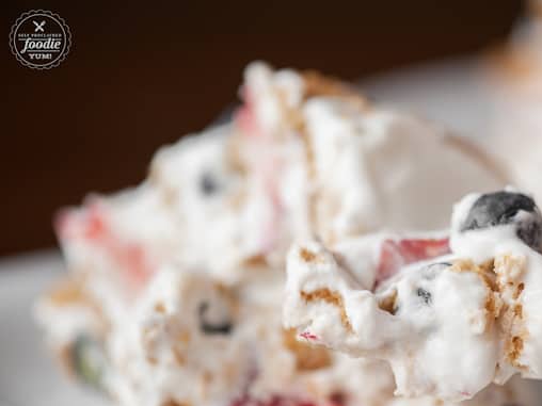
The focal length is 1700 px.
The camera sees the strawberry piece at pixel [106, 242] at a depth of 34.5 cm.
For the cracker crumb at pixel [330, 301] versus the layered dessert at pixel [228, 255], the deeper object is the layered dessert.
